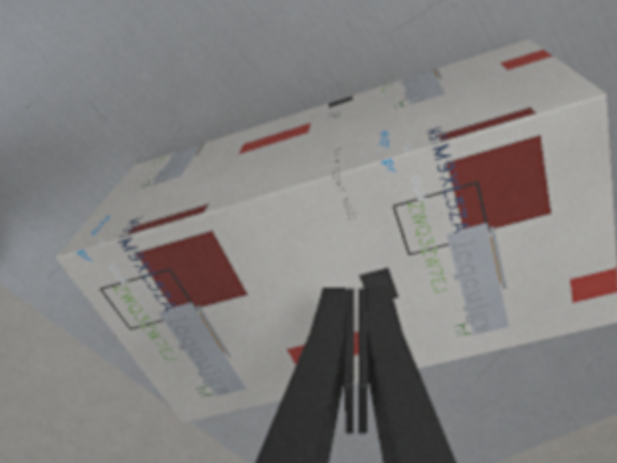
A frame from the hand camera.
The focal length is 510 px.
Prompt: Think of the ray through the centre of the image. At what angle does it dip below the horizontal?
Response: 58°

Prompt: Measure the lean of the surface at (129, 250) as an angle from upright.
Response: 89°

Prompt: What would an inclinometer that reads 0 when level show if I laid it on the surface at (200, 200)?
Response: 90°

